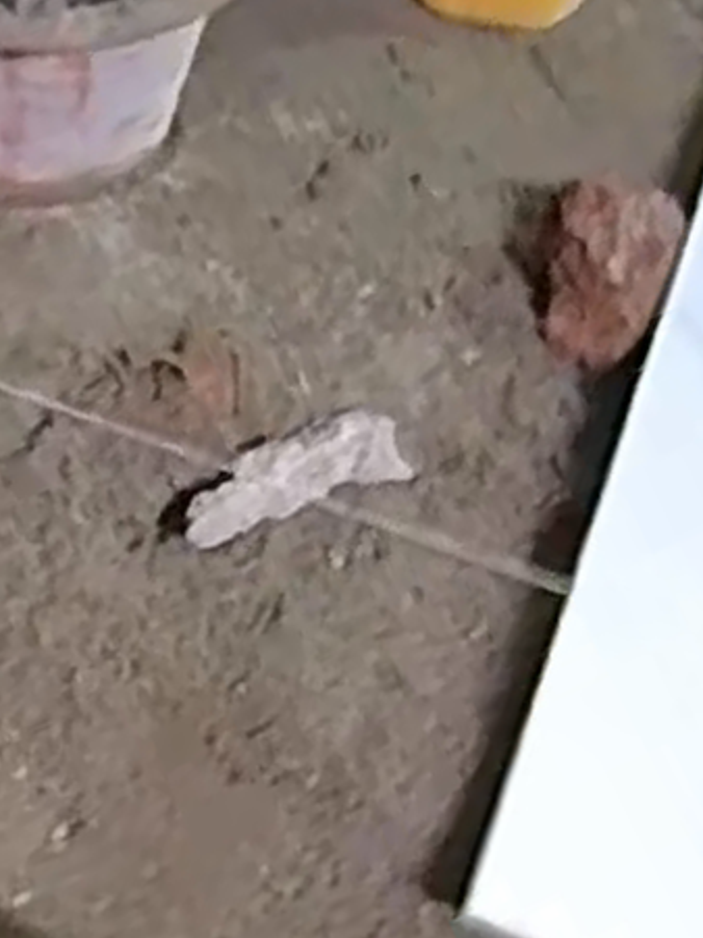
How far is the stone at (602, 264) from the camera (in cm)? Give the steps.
Edge pixels: (603, 180), (603, 371)
True size ~ 9.4 cm
Apparent size = 371 - 180 = 191 px
Focal length ~ 1650 px
Distance = focal length * true size / apparent size = 1650 * 9.4 / 191 = 81.2 cm
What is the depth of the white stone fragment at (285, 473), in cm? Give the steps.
Edge pixels: (184, 514), (397, 440)
True size ~ 9.8 cm
Apparent size = sqrt((397 - 184)**2 + (514 - 440)**2) = 225 px
Distance = focal length * true size / apparent size = 1650 * 9.8 / 225 = 71.9 cm
